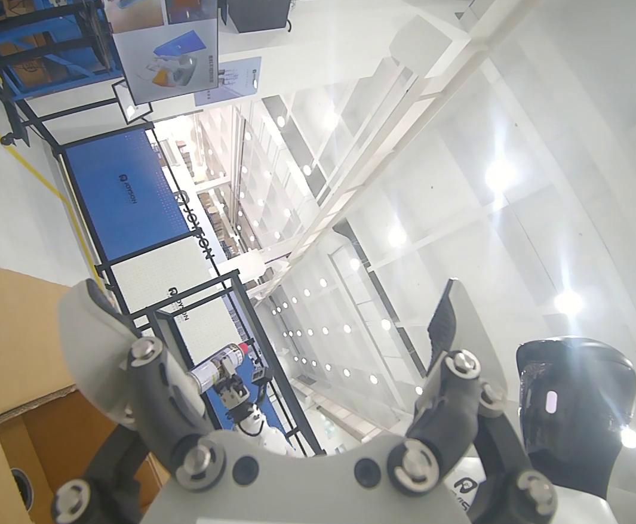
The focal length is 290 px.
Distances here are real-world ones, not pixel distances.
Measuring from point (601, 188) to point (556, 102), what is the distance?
1352 millimetres

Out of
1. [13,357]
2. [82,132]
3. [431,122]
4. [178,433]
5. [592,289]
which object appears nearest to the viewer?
[178,433]

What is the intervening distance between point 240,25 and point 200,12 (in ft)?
3.031

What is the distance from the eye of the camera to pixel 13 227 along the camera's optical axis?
1.620 metres

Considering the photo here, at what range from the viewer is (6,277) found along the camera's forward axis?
23.2cm

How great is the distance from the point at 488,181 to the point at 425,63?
2.021m

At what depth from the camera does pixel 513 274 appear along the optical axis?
451.6cm

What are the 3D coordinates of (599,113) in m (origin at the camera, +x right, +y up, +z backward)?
(3.649, 1.923, -3.561)

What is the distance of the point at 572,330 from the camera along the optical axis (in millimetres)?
4150

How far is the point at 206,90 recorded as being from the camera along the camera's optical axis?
2.905 metres

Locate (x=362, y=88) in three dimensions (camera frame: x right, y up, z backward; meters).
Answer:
(0.801, 3.109, -5.140)

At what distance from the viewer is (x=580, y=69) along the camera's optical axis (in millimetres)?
3527

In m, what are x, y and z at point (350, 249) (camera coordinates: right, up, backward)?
(0.733, 0.271, -6.475)

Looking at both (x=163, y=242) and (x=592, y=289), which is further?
(x=592, y=289)

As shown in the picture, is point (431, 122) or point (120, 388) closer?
point (120, 388)

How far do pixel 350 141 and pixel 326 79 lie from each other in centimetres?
160.4

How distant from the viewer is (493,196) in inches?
180.58

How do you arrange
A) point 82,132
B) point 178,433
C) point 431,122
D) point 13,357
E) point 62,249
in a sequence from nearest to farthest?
point 178,433 < point 13,357 < point 62,249 < point 82,132 < point 431,122

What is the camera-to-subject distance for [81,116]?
8.978 feet

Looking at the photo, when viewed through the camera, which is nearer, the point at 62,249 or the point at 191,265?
the point at 62,249

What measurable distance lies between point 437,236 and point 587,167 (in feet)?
7.344

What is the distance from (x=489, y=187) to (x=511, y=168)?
1.272ft

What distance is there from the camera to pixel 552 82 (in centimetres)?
384.1
